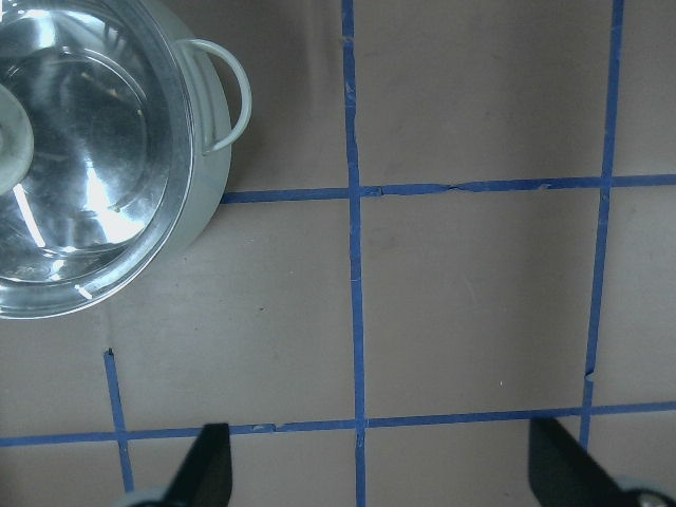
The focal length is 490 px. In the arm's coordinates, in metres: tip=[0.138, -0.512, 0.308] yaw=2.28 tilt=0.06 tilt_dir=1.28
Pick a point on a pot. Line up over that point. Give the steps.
Pot: pixel (118, 134)
Spot straight below the gripper: (343, 262)
Offset right in the picture ~ -0.181 m
Offset up in the picture ~ 0.119 m
Picture right, in the arm's axes = (cos(yaw), sin(yaw)) = (cos(2.28), sin(2.28)) = (-0.651, 0.759)
Picture up, in the arm's axes = (-sin(yaw), cos(yaw)) = (-0.759, -0.651)
Move = offset right * picture right + offset up * picture up = -0.181 * (-0.651, 0.759) + 0.119 * (-0.759, -0.651) = (0.028, -0.215) m
New position = tip + move = (0.138, -0.512) + (0.028, -0.215) = (0.166, -0.727) m
Distance to move = sqrt(0.028**2 + (-0.215)**2) = 0.217 m
Already lined up (within 0.02 m)? 0.217 >= 0.02, so no
